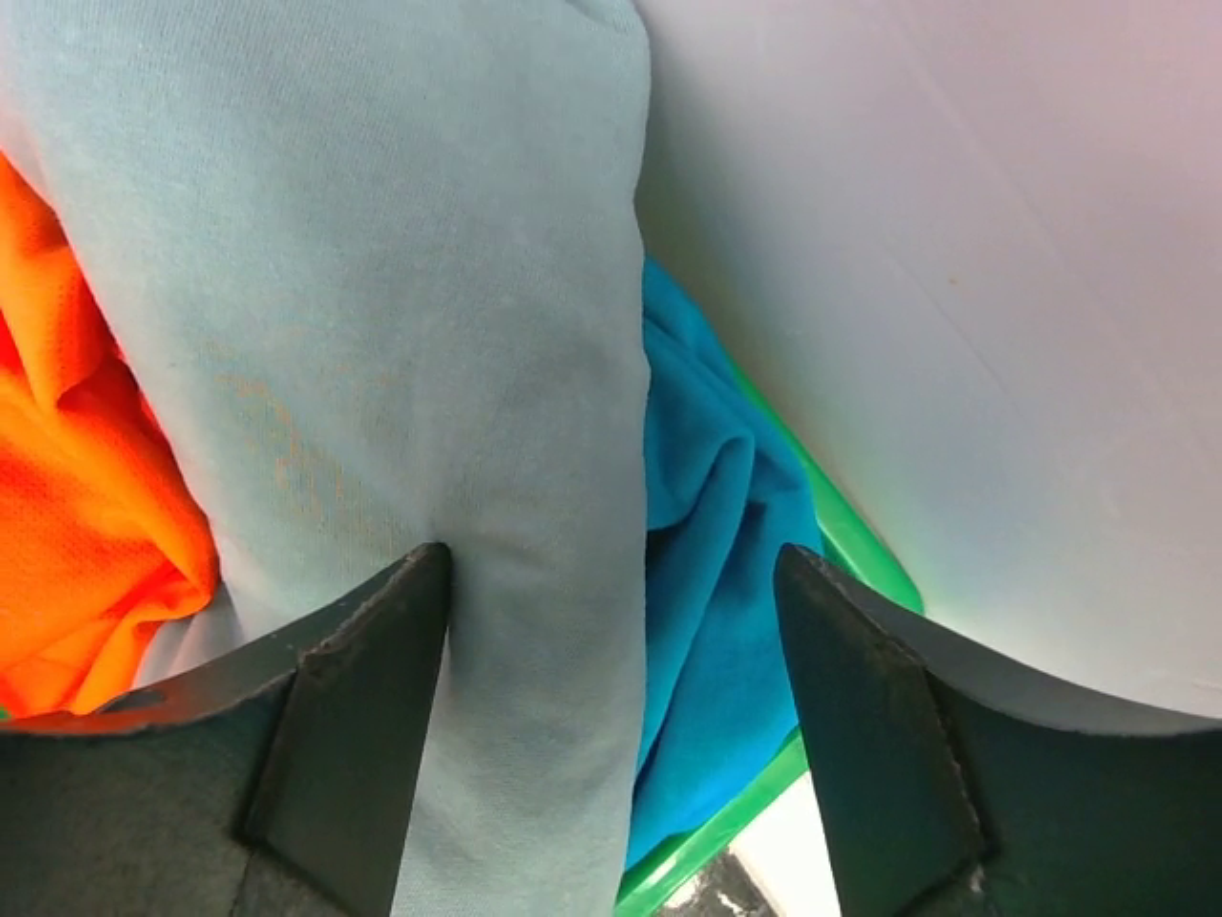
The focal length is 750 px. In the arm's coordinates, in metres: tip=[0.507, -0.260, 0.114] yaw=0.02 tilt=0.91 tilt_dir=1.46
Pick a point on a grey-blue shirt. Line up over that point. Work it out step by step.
Grey-blue shirt: pixel (384, 325)
Going straight down, the gripper lands at: (609, 564)
Error right in the picture ~ -0.040 m
Error up in the picture ~ 0.044 m
Picture right, in the arm's axes = (cos(yaw), sin(yaw)) = (cos(0.02), sin(0.02)) = (1.000, 0.020)
Picture up, in the arm's axes = (-sin(yaw), cos(yaw)) = (-0.020, 1.000)
Move = error right * picture right + error up * picture up = -0.040 * (1.000, 0.020) + 0.044 * (-0.020, 1.000) = (-0.041, 0.043) m
Target = tip + move = (0.507, -0.260) + (-0.041, 0.043) = (0.466, -0.217) m
Length of the move = sqrt((-0.041)**2 + 0.043**2) = 0.059 m
Already lined up (within 0.02 m)? 0.059 >= 0.02, so no
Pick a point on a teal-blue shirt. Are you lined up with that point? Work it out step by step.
Teal-blue shirt: pixel (711, 554)
Going straight down, the gripper lands at: (609, 564)
Error right in the picture ~ 0.026 m
Error up in the picture ~ 0.000 m
Picture right, in the arm's axes = (cos(yaw), sin(yaw)) = (cos(0.02), sin(0.02)) = (1.000, 0.020)
Picture up, in the arm's axes = (-sin(yaw), cos(yaw)) = (-0.020, 1.000)
Move = error right * picture right + error up * picture up = 0.026 * (1.000, 0.020) + 0.000 * (-0.020, 1.000) = (0.026, 0.001) m
Target = tip + move = (0.507, -0.260) + (0.026, 0.001) = (0.533, -0.259) m
Length of the move = sqrt(0.026**2 + 0.001**2) = 0.026 m
Lined up (within 0.02 m)? 0.026 >= 0.02, so no
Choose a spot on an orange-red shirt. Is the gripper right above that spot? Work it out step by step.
Orange-red shirt: pixel (77, 497)
Going straight down, the gripper lands at: (609, 564)
Error right in the picture ~ -0.115 m
Error up in the picture ~ 0.014 m
Picture right, in the arm's axes = (cos(yaw), sin(yaw)) = (cos(0.02), sin(0.02)) = (1.000, 0.020)
Picture up, in the arm's axes = (-sin(yaw), cos(yaw)) = (-0.020, 1.000)
Move = error right * picture right + error up * picture up = -0.115 * (1.000, 0.020) + 0.014 * (-0.020, 1.000) = (-0.115, 0.012) m
Target = tip + move = (0.507, -0.260) + (-0.115, 0.012) = (0.392, -0.248) m
Length of the move = sqrt((-0.115)**2 + 0.012**2) = 0.116 m
Lined up (within 0.02 m)? 0.116 >= 0.02, so no
